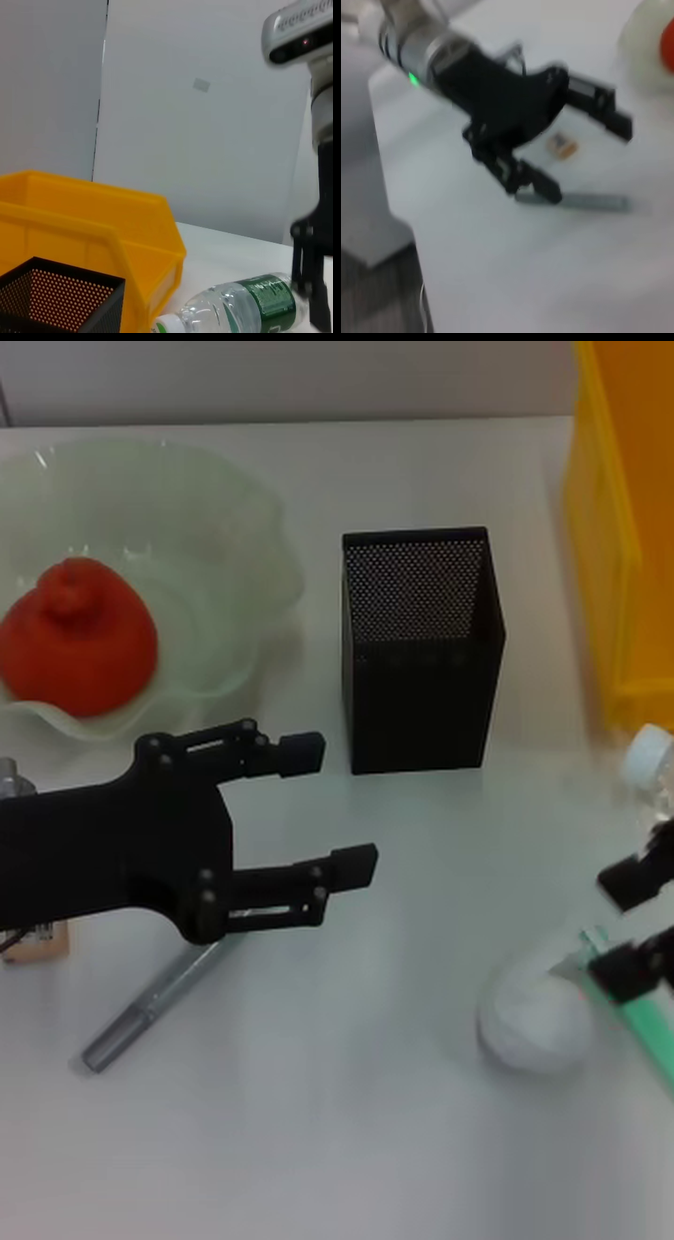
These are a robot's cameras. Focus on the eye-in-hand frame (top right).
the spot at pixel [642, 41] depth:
42 centimetres
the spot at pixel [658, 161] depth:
37 centimetres
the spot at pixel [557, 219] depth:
38 centimetres
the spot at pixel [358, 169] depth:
93 centimetres
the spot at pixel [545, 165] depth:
43 centimetres
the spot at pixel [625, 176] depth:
38 centimetres
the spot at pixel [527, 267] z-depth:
36 centimetres
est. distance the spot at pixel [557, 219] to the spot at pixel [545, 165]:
7 centimetres
